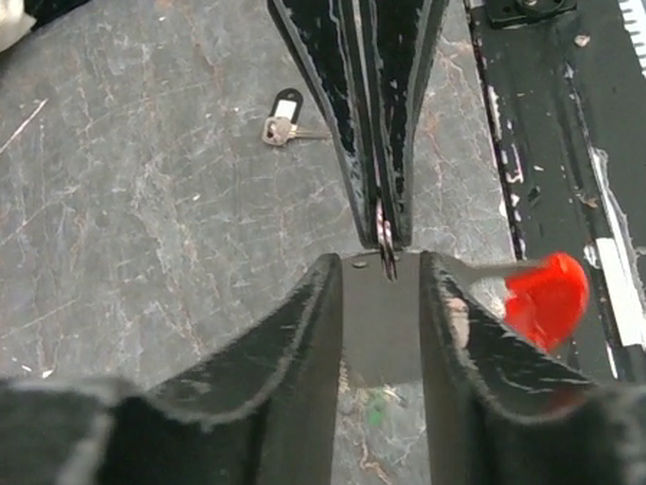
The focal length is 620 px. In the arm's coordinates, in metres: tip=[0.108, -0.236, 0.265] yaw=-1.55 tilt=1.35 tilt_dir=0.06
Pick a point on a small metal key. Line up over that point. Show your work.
Small metal key: at (281, 130)
Going straight down, the gripper lands at: (468, 406)
Error right in the picture ≈ -0.128 m
Error up in the picture ≈ 0.205 m
Picture right, in the arm's axes = (cos(yaw), sin(yaw)) = (cos(-1.55), sin(-1.55)) = (0.021, -1.000)
Picture up, in the arm's axes = (-sin(yaw), cos(yaw)) = (1.000, 0.021)
Move = error right · picture right + error up · picture up = -0.128 · (0.021, -1.000) + 0.205 · (1.000, 0.021) = (0.202, 0.132) m
Target = tip + move = (0.108, -0.236) + (0.202, 0.132) = (0.310, -0.104) m
Length of the move = √(0.202² + 0.132²) = 0.241 m
Lined up already (within 0.02 m)? 0.241 ≥ 0.02, so no
